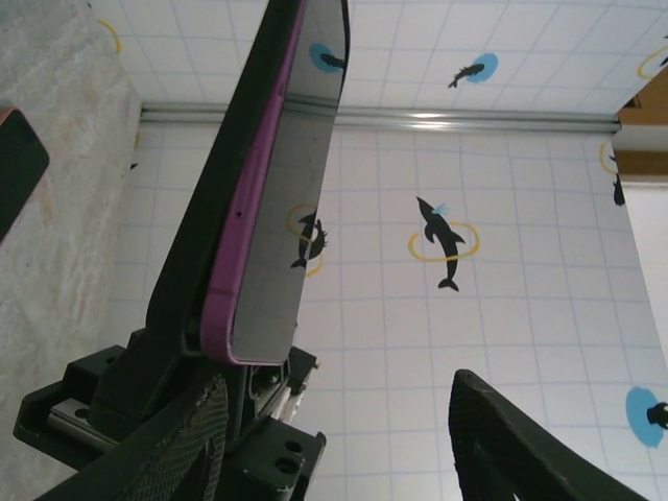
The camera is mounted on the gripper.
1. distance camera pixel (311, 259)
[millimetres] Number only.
735
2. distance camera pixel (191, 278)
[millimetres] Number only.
109
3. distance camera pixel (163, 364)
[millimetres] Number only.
126
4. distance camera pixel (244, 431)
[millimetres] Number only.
133
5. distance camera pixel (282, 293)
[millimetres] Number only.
136
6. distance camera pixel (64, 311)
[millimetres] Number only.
506
